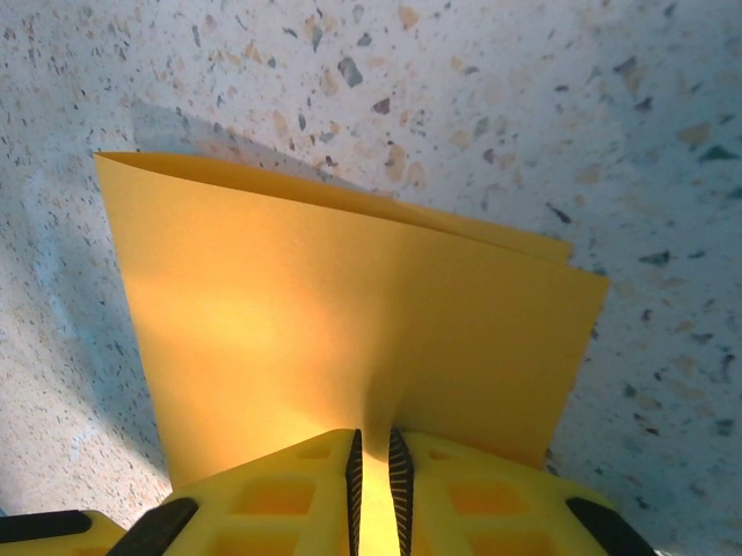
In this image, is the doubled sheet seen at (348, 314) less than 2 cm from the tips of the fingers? nope
